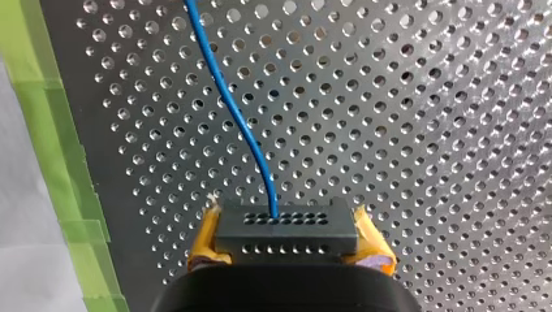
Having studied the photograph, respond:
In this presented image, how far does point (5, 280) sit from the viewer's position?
0.40 metres

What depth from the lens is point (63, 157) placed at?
0.33m

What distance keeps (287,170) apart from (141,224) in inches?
5.63

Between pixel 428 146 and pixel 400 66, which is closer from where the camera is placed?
pixel 400 66

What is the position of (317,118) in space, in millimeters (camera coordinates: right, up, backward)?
(31, 38, -310)

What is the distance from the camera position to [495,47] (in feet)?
0.93

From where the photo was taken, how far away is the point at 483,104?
301 millimetres

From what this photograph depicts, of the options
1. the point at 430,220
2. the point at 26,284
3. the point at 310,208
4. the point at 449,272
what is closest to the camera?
the point at 310,208

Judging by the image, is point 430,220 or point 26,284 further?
point 26,284

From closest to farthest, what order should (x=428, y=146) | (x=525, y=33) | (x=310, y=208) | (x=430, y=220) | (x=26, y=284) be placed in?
(x=310, y=208)
(x=525, y=33)
(x=428, y=146)
(x=430, y=220)
(x=26, y=284)

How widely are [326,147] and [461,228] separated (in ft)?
0.47

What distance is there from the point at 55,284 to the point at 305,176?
0.28 m

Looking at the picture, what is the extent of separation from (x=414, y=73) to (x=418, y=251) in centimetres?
16.5

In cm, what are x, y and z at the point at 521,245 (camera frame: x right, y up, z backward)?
(21.9, -7.0, -35.4)

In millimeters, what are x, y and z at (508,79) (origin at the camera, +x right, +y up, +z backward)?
(172, 65, -293)

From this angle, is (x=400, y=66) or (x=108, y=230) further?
(x=108, y=230)

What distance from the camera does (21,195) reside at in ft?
1.15

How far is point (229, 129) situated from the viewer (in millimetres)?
318

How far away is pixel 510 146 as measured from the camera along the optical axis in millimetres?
315

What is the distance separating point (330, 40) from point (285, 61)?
0.115 feet

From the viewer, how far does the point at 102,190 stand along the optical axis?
13.49 inches

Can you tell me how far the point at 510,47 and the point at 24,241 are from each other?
0.45 metres

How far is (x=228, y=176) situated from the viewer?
33.3 centimetres
